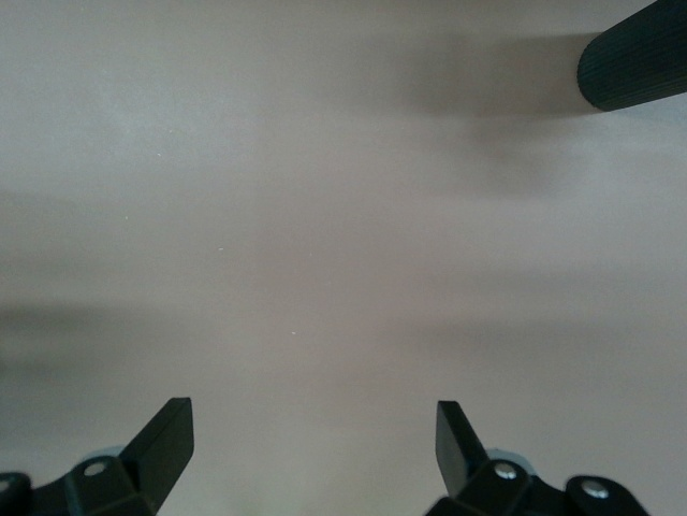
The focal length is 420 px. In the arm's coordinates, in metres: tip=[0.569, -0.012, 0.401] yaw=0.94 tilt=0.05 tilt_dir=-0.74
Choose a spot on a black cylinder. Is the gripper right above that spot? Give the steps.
Black cylinder: at (633, 65)
Going straight down, the gripper lands at: (336, 256)
Offset right in the image ≈ 0.294 m
Offset up in the image ≈ 0.203 m
Image right, in the arm's axes = (cos(yaw), sin(yaw)) = (cos(0.94), sin(0.94)) = (0.590, 0.808)
Image up, in the arm's axes = (-sin(yaw), cos(yaw)) = (-0.808, 0.590)
Move = offset right * image right + offset up * image up = 0.294 * (0.590, 0.808) + 0.203 * (-0.808, 0.590) = (0.009, 0.357) m
New position = tip + move = (0.569, -0.012) + (0.009, 0.357) = (0.578, 0.345) m
Length of the move = sqrt(0.009^2 + 0.357^2) = 0.357 m
Lined up (within 0.02 m)? 0.357 >= 0.02, so no
